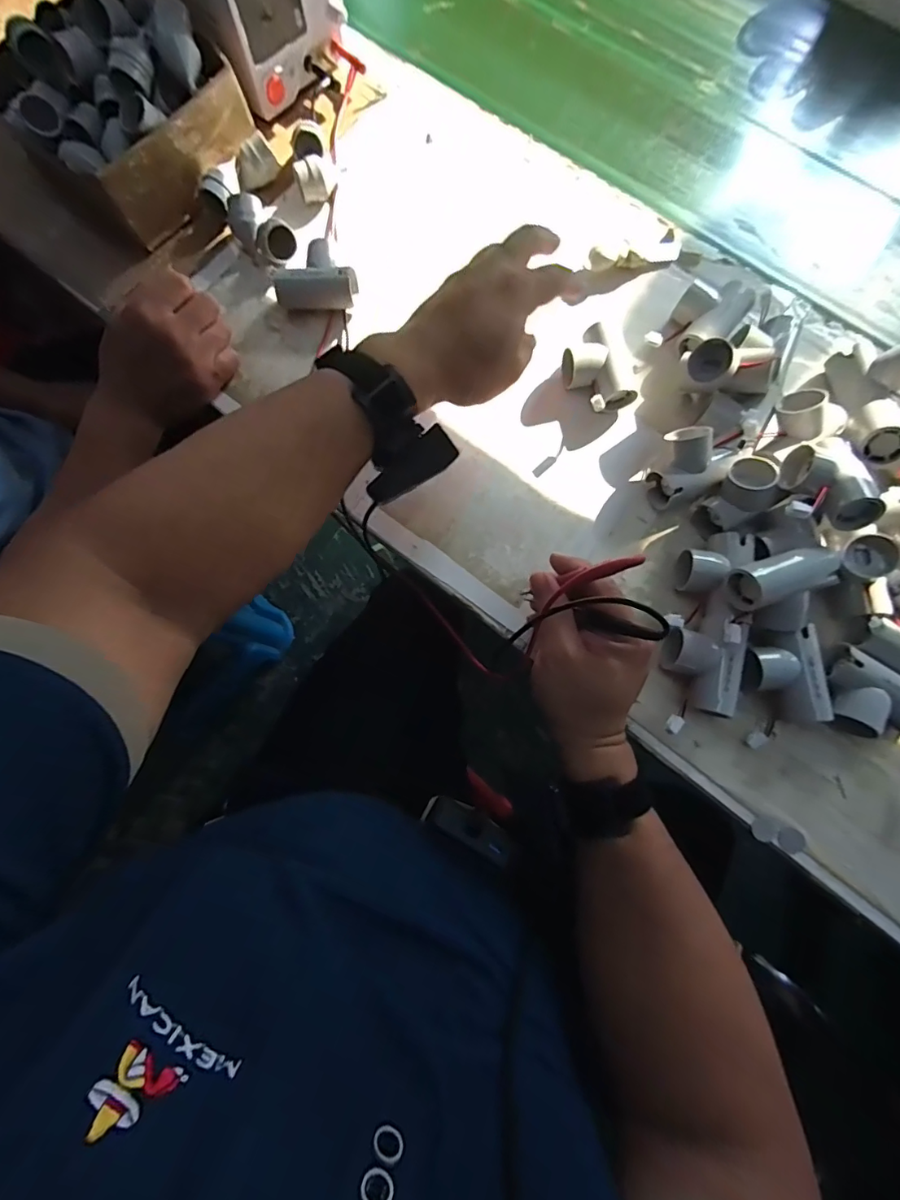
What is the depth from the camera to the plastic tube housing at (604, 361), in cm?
43.1
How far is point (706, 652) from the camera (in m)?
0.358
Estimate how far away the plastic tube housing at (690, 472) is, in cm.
40.1
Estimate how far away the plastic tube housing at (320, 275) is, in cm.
45.7
